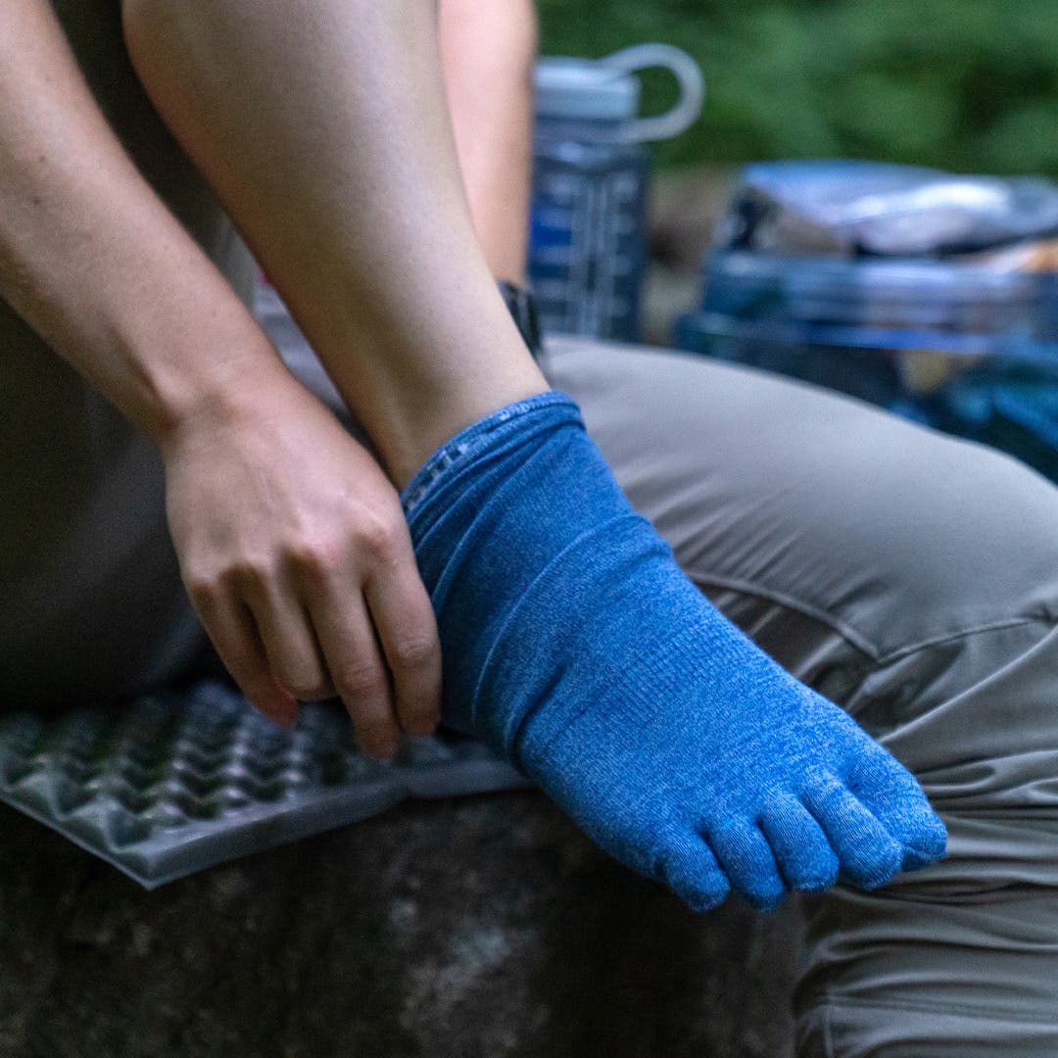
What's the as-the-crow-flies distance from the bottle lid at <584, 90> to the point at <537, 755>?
90.7 cm
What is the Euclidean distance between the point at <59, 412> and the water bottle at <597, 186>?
89.3 cm
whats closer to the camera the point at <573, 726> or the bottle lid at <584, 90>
The point at <573, 726>
